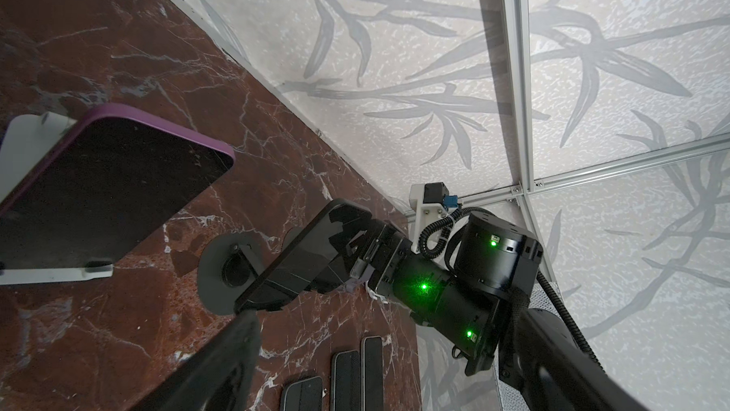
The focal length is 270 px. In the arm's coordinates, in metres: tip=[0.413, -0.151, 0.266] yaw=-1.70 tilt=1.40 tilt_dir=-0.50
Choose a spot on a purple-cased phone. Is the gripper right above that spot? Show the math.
Purple-cased phone: pixel (106, 197)
Going straight down, the gripper lands at: (29, 374)
Gap right in the picture ≈ -0.046 m, ignoring height (the point only appears right of the landing spot because of the viewpoint)
Gap up in the picture ≈ 0.069 m
Picture right, in the arm's axes = (cos(yaw), sin(yaw)) = (cos(-1.70), sin(-1.70)) = (-0.129, -0.992)
Picture up, in the arm's axes = (-sin(yaw), cos(yaw)) = (0.992, -0.129)
Move = gap right × picture right + gap up × picture up = -0.046 × (-0.129, -0.992) + 0.069 × (0.992, -0.129) = (0.074, 0.037) m
New position = tip + move = (0.413, -0.151) + (0.074, 0.037) = (0.487, -0.114) m
Distance to move = √(0.074² + 0.037²) = 0.083 m
Lined up (within 0.02 m)? 0.083 ≥ 0.02, so no
